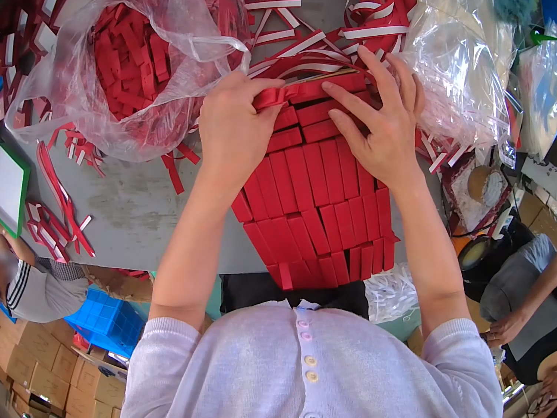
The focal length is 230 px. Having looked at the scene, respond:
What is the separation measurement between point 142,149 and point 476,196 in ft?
2.05

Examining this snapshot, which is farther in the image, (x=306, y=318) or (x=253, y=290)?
(x=253, y=290)

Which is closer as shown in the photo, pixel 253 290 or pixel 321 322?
pixel 321 322

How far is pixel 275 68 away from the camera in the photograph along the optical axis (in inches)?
9.50

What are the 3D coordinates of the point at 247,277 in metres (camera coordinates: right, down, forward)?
(-0.072, 0.156, 0.505)

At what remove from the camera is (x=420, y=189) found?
23.4 centimetres

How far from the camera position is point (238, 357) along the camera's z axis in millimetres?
192

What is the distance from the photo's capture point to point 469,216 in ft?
1.31

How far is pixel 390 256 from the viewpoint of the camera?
14.80 inches

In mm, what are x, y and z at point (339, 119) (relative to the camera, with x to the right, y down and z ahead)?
(63, -94, 225)

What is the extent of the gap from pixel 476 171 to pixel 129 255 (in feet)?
2.78

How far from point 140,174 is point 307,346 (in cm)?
40.0

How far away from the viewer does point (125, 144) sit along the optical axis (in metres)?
0.24

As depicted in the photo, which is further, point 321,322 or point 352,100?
point 321,322

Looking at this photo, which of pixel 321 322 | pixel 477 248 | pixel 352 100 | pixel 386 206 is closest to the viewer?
pixel 352 100

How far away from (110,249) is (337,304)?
0.58 metres

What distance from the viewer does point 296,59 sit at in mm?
236

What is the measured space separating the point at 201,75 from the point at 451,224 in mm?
574

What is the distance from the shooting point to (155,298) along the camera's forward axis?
254mm

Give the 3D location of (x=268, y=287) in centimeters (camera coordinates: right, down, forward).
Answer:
(-2.0, 15.2, 42.9)

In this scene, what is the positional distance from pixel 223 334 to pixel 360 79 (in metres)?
0.33

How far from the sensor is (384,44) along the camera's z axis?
0.662ft

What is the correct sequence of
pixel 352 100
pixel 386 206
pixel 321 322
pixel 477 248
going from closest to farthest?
pixel 352 100 → pixel 321 322 → pixel 386 206 → pixel 477 248
